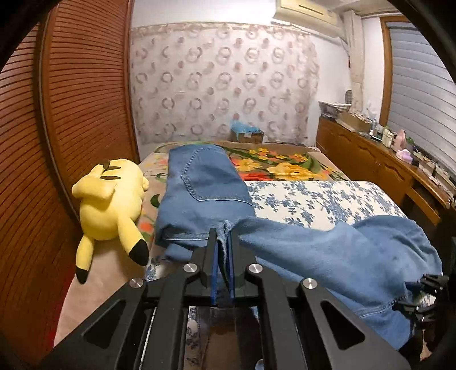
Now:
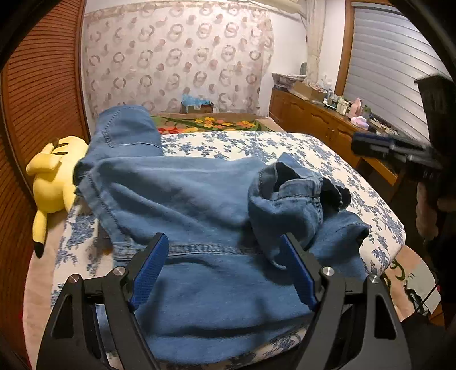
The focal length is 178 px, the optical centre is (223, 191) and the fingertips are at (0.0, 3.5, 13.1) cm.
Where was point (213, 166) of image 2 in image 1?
[325, 239]
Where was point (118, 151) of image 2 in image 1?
[209, 207]
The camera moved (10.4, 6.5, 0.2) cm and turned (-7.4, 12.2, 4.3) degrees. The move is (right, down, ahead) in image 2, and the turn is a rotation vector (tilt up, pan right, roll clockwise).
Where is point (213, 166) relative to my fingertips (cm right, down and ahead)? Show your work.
In image 1: (325, 239)
Lens distortion: too large to triangulate
Depth by eye ≈ 24.0 cm
Right of the camera = (x - centre x) × depth / focal length = (213 - 223) × 24.0 / 178 = -1.3 cm
Down from the camera = (y - centre y) × depth / focal length = (166 - 191) × 24.0 / 178 = -3.4 cm
From the fingertips = (right, down, depth) - fingertips = (-1.3, -3.4, 24.0) - (0.0, 3.5, 13.1) = (-1.3, -6.9, 10.9) cm
Between the fingers? no
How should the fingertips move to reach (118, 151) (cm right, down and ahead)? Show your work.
In image 1: (209, 207)
Lens distortion: too large to triangulate
Depth by eye ≈ 25.8 cm
Right of the camera ≈ -17.9 cm
Down from the camera ≈ -6.9 cm
From the fingertips = (right, down, depth) - fingertips = (-17.9, -6.9, 25.8) - (0.0, 3.5, 13.1) = (-17.9, -10.4, 12.7) cm
Between the fingers? no
